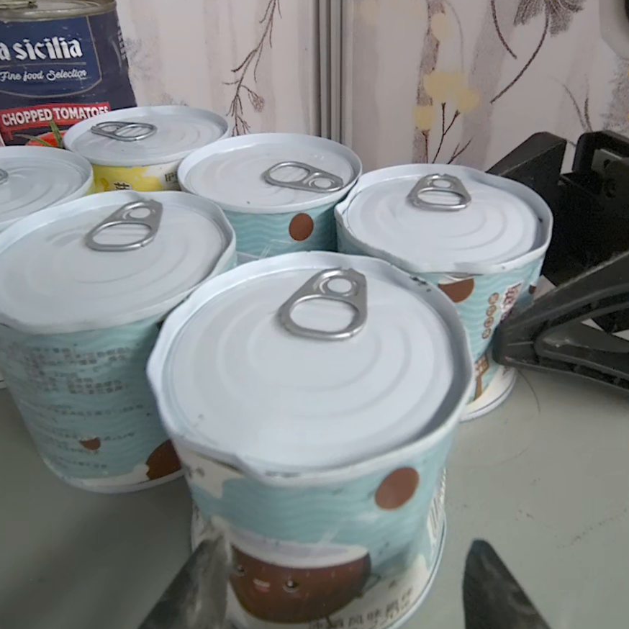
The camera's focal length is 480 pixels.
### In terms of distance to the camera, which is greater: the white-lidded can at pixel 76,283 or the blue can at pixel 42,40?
That's the blue can.

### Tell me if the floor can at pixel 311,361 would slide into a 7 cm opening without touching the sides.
yep

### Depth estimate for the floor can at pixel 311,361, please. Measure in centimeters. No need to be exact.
Maybe 11 cm.

